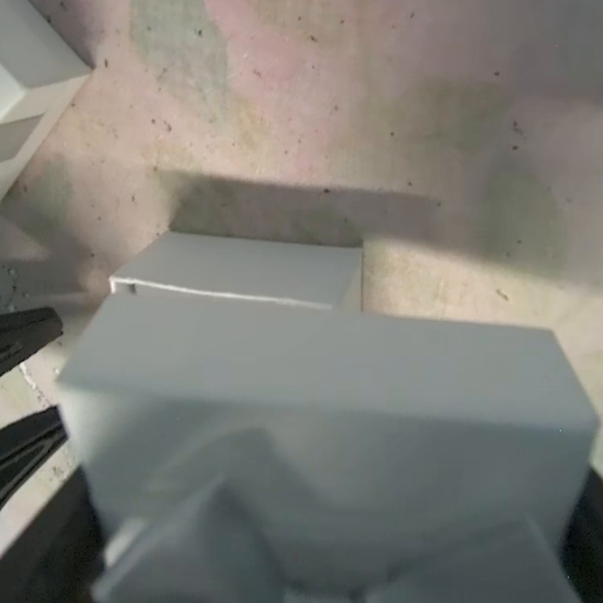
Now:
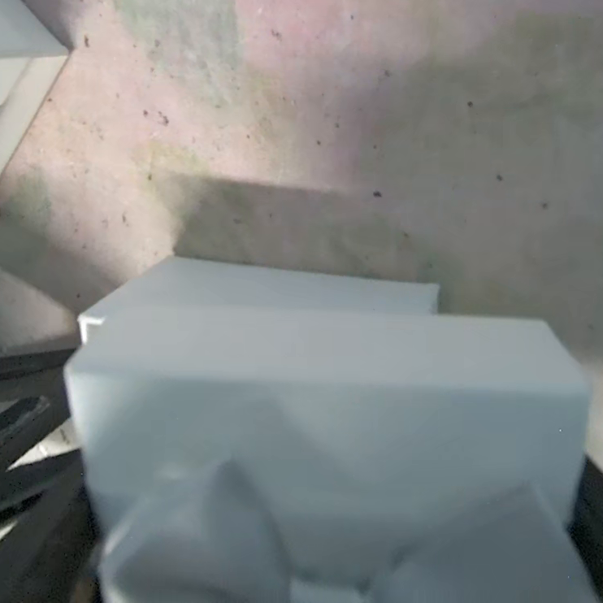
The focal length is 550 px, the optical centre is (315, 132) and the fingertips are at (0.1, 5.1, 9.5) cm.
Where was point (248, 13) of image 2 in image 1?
[236, 55]
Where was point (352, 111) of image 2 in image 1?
[310, 132]
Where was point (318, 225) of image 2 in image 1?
[283, 210]
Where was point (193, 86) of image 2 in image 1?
[192, 104]
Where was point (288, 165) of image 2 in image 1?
[263, 166]
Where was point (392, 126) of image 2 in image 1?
[339, 144]
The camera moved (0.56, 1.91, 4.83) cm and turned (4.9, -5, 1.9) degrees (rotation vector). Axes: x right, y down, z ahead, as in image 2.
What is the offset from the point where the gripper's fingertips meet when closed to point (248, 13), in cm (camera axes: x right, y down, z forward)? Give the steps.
Same point in image 1: (236, 55)
Lens distortion: small
Corrected for the turn = (236, 55) rotated by (-4.9, 5, -1.9) degrees = (283, 105)
Shift in y = 105 − 13 = 92 px
Pixels from centre = 105 − 132 = -27 px
Depth = (focal length × move down − pixels from centre × move ahead) ÷ shift = (550 × 1.91 − (-27) × 4.83) ÷ 92 = (1050.5 − (-130.41)) ÷ 92 = 1180.91 ÷ 92 = 12.8 cm
Right of the camera ≈ -1.6 cm
Down from the camera ≈ -2.6 cm
From the fingertips = (right, down, depth) − fingertips = (-1.6, -2.6, 12.8) − (0.1, 5.1, 9.5) = (-1.7, -7.7, 3.3) cm
Is that point where the fingertips would close? no
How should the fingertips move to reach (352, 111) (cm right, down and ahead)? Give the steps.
Same point in image 1: (310, 132)
Lens distortion: small
Corrected for the turn = (310, 132) rotated by (-4.9, 5, -1.9) degrees = (359, 179)
Shift in y = 179 − 111 = 68 px
Pixels from centre = 179 − 132 = 47 px
Depth = (focal length × move down − pixels from centre × move ahead) ÷ shift = (550 × 1.91 − 47 × 4.83) ÷ 68 = (1050.5 − 227.01) ÷ 68 = 823.49 ÷ 68 = 12.1 cm
Right of the camera = (x − centre x) × depth ÷ focal length = (352 − 315) × 12.1 ÷ 550 = 0.8 cm
Down from the camera = (y − centre y) × depth ÷ focal length = (111 − 132) × 12.1 ÷ 550 = -0.5 cm
From the fingertips = (right, down, depth) − fingertips = (0.8, -0.5, 12.1) − (0.1, 5.1, 9.5) = (0.7, -5.6, 2.6) cm
Is that point where the fingertips would close? no
